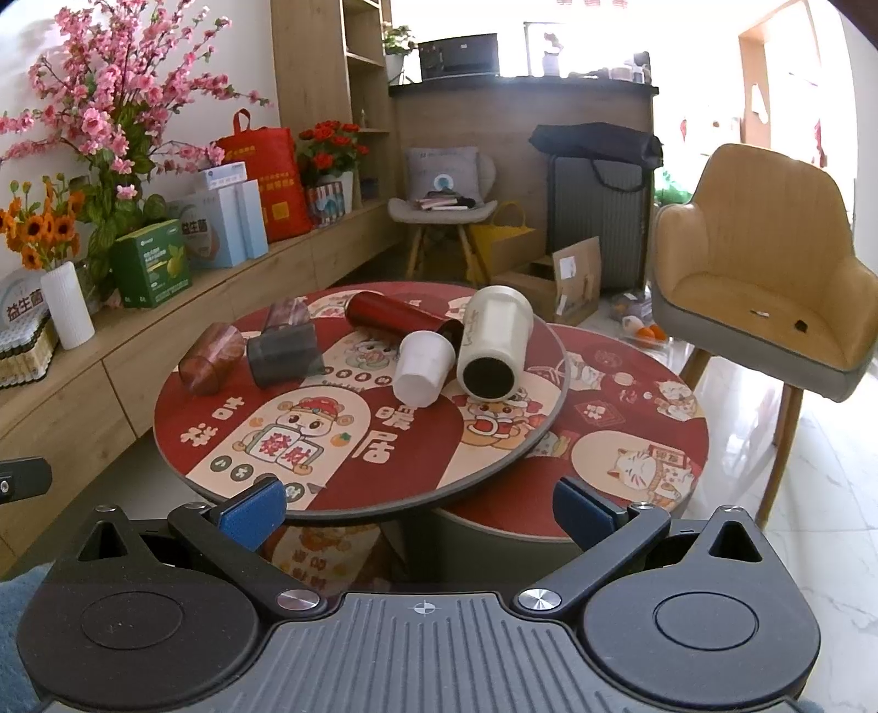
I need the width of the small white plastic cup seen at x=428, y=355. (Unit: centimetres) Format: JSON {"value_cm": 5.6}
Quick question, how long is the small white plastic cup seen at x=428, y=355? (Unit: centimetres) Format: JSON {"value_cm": 8.9}
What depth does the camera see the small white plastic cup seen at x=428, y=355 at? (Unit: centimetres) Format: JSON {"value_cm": 44.2}
